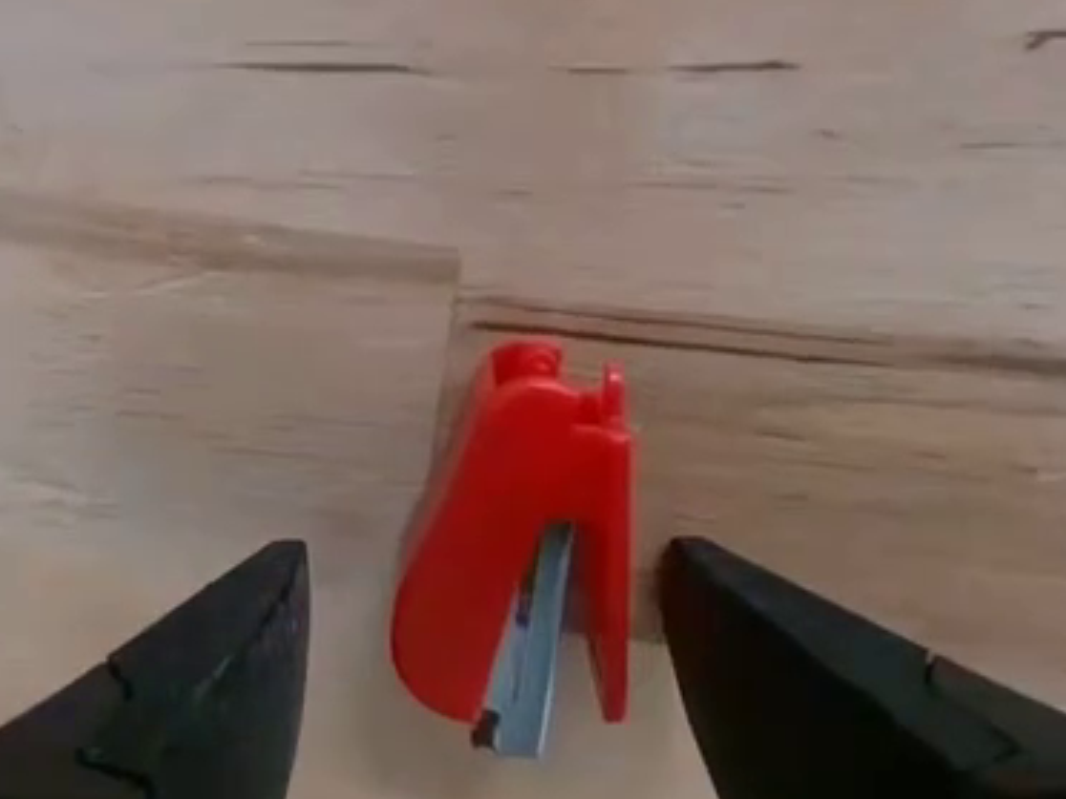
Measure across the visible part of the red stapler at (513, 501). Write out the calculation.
Physical size ≈ 4.8 cm
Edges: (508, 754), (517, 342)
Apparent size = √((517 - 508)² + (754 - 342)²) = 412 px
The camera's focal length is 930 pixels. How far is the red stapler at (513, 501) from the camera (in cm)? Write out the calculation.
Distance = focal length × physical size / apparent size = 930 × 4.8 / 412 = 10.8 cm
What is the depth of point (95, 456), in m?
0.113
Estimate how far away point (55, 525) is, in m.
0.117
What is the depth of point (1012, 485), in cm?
10.3
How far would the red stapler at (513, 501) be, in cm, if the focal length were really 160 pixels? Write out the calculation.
Distance = focal length × physical size / apparent size = 160 × 4.8 / 412 = 1.9 cm
